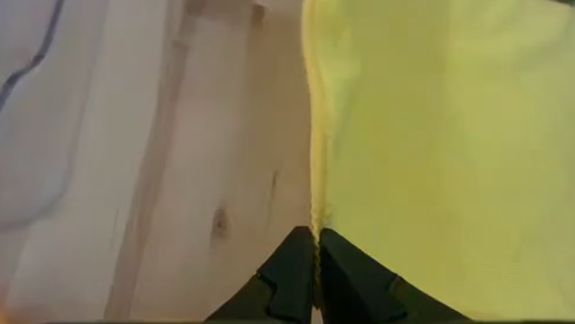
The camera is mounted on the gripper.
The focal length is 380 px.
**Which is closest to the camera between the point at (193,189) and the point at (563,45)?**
the point at (193,189)

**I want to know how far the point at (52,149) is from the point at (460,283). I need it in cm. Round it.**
~25 cm

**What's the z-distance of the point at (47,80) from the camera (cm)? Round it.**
~21 cm

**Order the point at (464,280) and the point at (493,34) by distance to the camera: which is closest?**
the point at (464,280)

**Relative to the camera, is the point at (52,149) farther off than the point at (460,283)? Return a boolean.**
false

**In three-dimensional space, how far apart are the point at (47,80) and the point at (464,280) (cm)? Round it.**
~27 cm

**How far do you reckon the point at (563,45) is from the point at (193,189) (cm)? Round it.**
~34 cm

